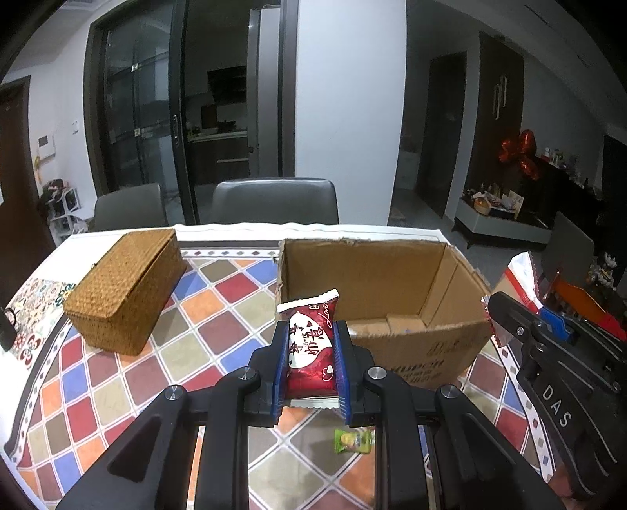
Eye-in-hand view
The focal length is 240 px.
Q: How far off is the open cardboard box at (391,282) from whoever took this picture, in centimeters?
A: around 33.1cm
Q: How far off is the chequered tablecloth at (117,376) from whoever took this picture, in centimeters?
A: around 25.6cm
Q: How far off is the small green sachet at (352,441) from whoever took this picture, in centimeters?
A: around 21.5cm
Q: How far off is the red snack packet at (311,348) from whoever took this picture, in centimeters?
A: around 9.8cm
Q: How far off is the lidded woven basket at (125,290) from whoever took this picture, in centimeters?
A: around 28.5cm
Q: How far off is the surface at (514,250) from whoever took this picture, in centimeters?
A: around 205.2cm
